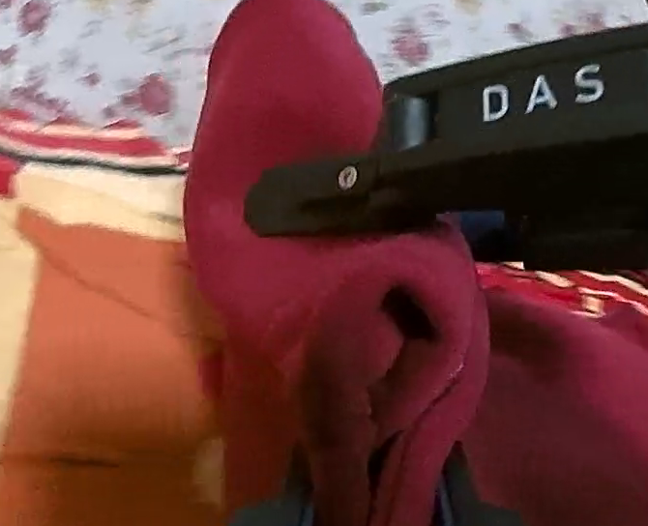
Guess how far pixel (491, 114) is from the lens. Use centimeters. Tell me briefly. The depth of pixel (491, 114) is 8.2 cm.
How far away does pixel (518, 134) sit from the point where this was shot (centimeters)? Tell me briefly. Pixel (518, 134) has a depth from the camera of 7.9 cm.
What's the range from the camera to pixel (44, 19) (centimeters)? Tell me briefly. Looking through the camera, pixel (44, 19) is about 31.0 cm away.
